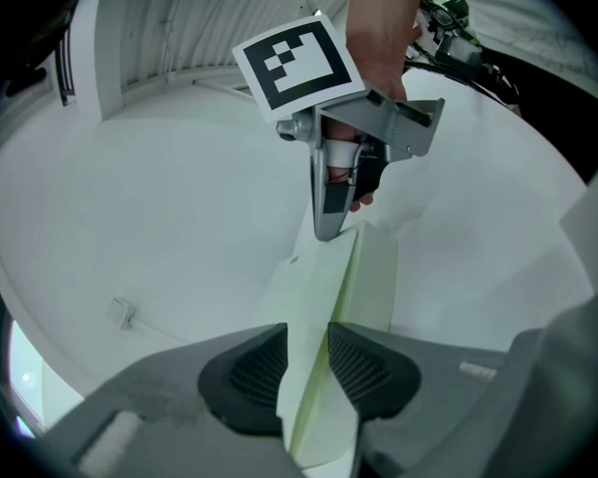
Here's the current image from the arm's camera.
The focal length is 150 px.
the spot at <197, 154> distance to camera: 68.2 cm
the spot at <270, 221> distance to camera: 69.1 cm
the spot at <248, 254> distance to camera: 57.7 cm
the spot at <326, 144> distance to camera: 10.3 cm
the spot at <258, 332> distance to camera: 7.5 cm
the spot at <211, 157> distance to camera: 71.5 cm
